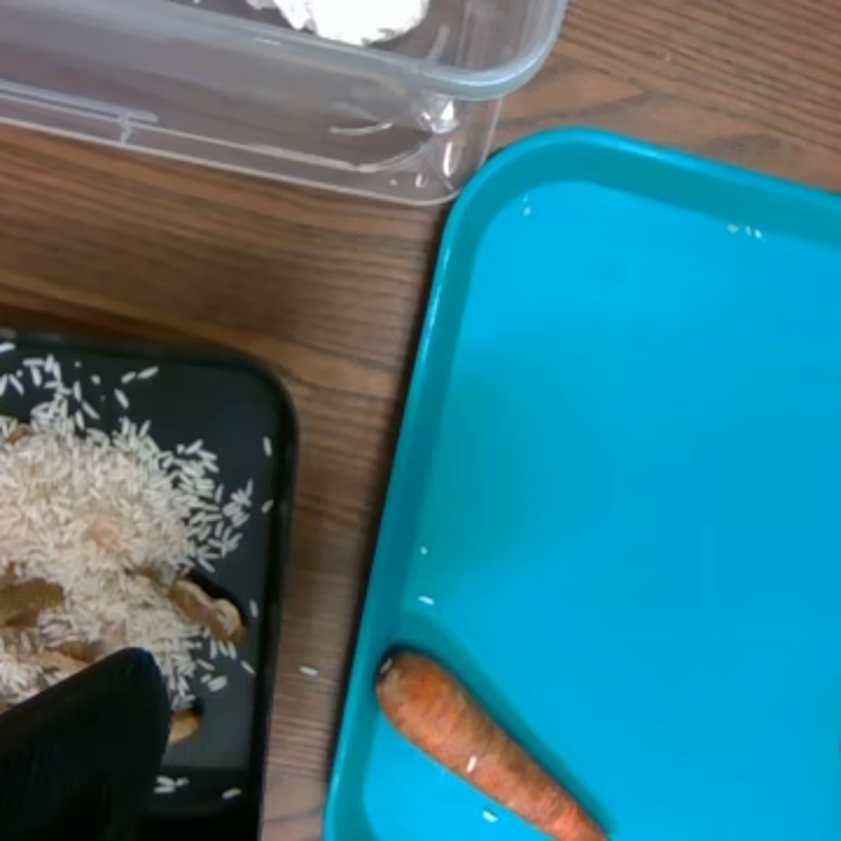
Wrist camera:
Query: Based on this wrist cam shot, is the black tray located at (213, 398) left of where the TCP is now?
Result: Yes.
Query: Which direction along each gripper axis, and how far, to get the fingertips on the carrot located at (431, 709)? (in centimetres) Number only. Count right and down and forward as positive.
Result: [-2.7, 13.3, 12.2]
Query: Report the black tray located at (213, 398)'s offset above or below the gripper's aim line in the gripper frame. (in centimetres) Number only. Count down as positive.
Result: 3.5
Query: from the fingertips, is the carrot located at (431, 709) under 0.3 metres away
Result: Yes.
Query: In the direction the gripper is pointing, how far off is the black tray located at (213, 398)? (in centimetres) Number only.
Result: 16.6
